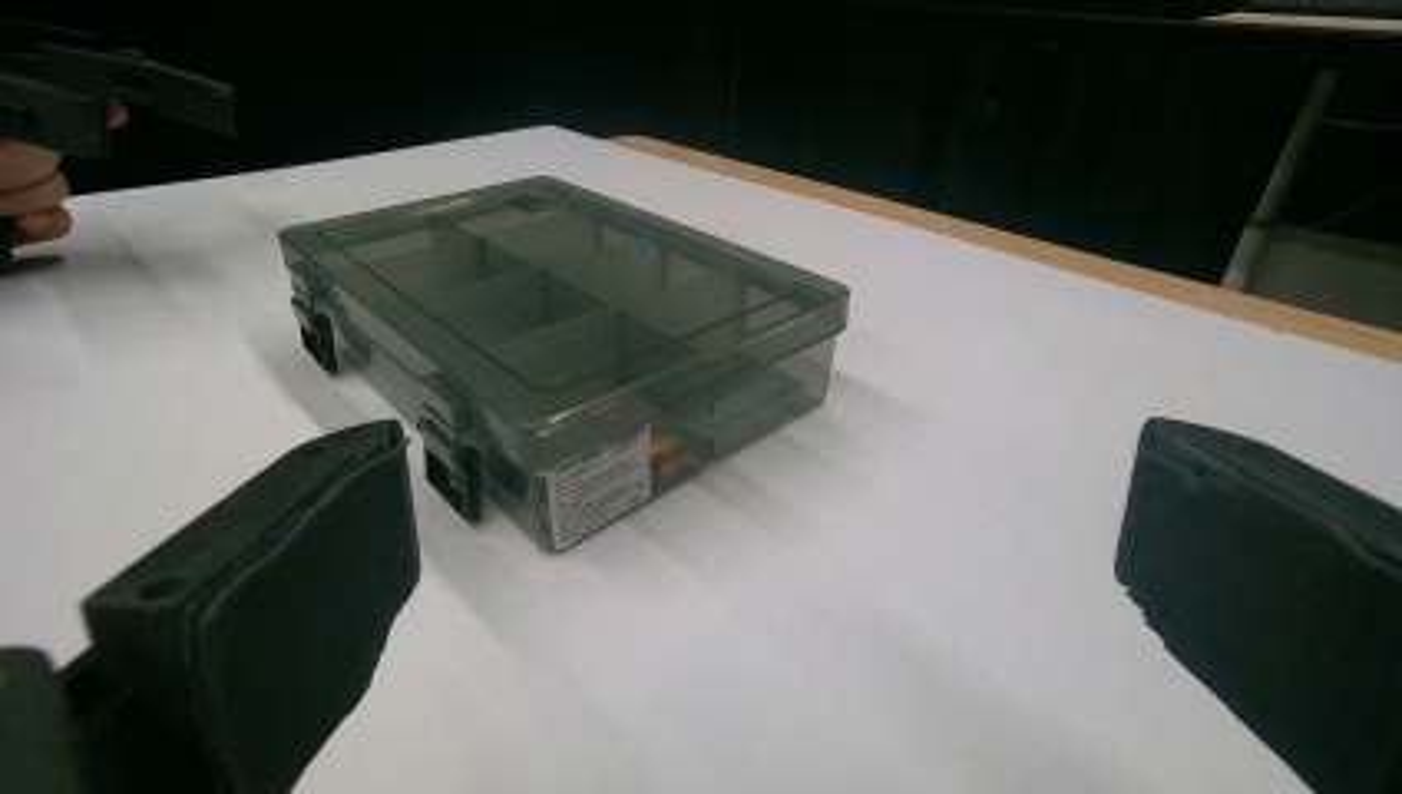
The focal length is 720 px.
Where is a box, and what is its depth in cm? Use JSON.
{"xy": [567, 332], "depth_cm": 23.3}
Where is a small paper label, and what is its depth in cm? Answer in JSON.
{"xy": [600, 494], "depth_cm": 20.5}
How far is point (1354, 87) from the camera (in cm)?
123.6
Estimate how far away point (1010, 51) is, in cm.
149.1
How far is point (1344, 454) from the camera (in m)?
0.253
